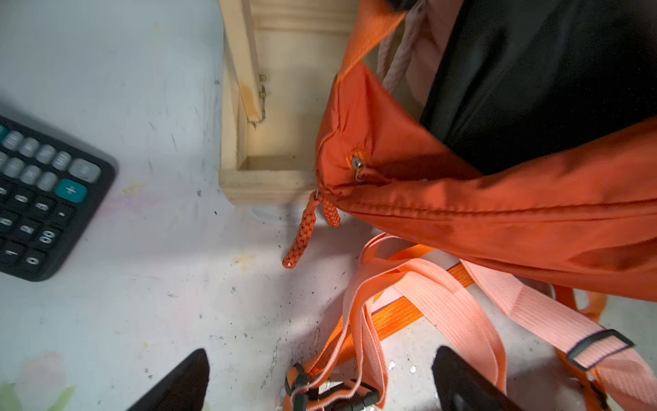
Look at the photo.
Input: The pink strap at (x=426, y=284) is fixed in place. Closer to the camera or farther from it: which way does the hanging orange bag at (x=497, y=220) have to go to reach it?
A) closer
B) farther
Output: B)
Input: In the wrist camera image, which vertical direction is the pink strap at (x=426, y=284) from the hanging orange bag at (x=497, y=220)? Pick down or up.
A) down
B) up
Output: A)
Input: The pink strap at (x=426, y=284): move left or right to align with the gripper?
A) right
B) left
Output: B)
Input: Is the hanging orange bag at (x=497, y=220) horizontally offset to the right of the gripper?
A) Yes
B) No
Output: A)
